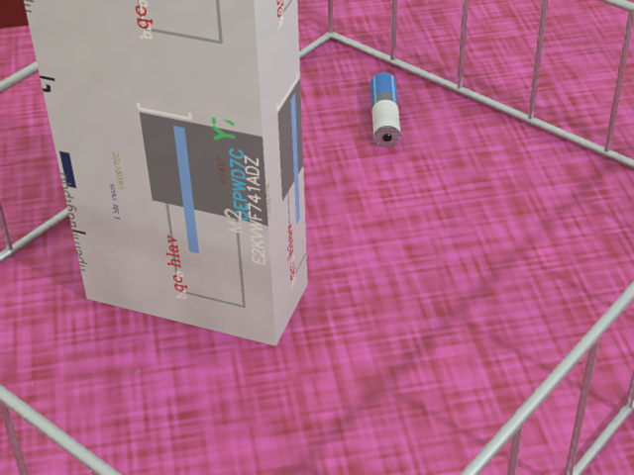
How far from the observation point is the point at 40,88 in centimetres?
68.0

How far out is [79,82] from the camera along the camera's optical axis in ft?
1.52

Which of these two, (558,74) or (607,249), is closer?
(607,249)

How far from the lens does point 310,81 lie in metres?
0.68

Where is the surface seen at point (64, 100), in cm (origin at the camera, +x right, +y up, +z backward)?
(-10.0, 5.4, -47.2)

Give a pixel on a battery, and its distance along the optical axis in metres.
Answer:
(384,110), 0.633 metres

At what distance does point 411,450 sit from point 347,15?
335mm

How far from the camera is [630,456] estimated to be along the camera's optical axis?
1.569ft

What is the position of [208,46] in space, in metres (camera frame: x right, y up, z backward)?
(-0.039, 0.069, -0.429)

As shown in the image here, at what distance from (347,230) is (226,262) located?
9.9cm

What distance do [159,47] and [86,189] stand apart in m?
0.09

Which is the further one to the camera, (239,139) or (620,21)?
(620,21)

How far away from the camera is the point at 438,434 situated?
48.8cm

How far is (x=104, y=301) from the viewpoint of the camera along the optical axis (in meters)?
0.55

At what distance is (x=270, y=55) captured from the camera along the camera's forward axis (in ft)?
1.44

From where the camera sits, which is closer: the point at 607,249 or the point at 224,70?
the point at 224,70

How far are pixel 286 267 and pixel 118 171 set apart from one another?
3.31 inches

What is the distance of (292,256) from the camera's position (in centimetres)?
52.1
